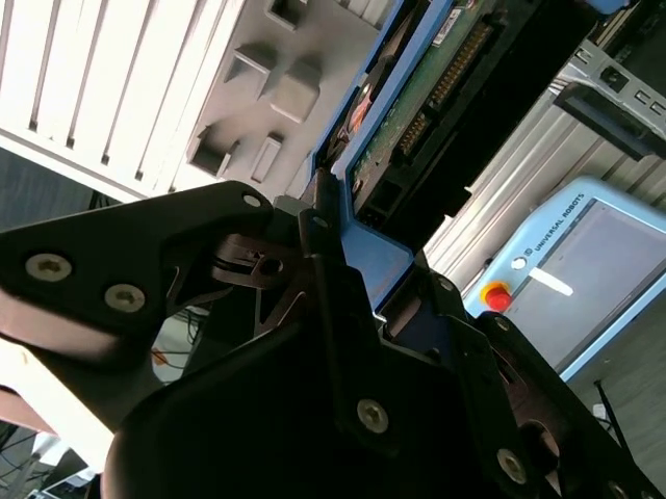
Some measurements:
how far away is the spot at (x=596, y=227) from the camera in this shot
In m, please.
0.478 m
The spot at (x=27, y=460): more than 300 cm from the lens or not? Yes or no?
no
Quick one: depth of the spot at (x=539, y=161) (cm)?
46.9 cm
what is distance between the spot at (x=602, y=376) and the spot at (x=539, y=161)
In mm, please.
1811 mm
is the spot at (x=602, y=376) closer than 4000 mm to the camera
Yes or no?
yes
